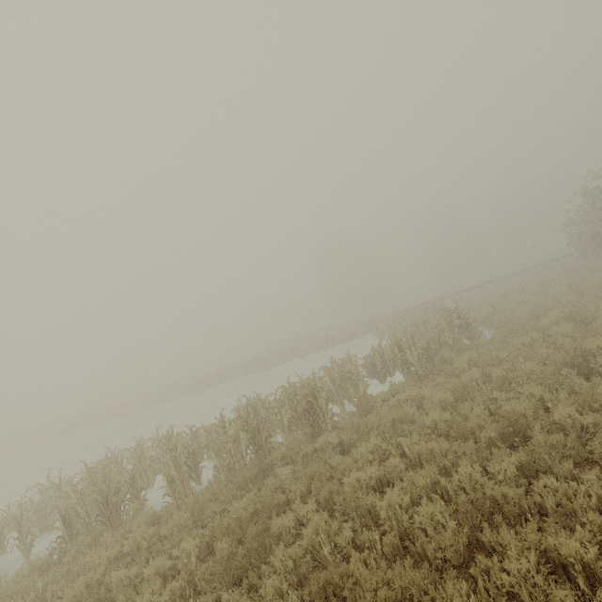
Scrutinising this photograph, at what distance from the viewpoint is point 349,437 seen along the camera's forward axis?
799 centimetres

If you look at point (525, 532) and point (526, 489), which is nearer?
point (525, 532)

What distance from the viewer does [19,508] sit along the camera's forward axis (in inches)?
454

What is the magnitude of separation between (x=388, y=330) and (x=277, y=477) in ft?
57.9

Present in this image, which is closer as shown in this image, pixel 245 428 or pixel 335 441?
pixel 335 441

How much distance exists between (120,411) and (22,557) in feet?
99.0

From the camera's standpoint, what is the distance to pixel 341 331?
3136 centimetres

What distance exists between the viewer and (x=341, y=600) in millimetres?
4121

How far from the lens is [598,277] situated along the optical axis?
18.0m

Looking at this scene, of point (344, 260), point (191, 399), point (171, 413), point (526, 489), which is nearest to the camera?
point (526, 489)

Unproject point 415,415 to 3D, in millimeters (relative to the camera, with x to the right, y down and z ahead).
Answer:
(3067, 3067, 8078)

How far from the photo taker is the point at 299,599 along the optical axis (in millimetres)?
4234

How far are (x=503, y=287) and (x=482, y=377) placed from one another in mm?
24193

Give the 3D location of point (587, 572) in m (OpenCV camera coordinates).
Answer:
(3.16, 2.99, 3.32)

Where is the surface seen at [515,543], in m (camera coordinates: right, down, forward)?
(2.53, 2.85, 3.55)

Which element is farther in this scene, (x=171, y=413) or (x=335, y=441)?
(x=171, y=413)

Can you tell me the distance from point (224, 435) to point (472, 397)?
727 centimetres

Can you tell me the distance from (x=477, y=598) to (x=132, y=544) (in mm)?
6584

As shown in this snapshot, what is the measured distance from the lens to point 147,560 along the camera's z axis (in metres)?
6.52

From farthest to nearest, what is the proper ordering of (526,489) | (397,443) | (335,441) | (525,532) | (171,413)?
(171,413) > (335,441) > (397,443) > (526,489) > (525,532)

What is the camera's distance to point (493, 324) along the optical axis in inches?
674
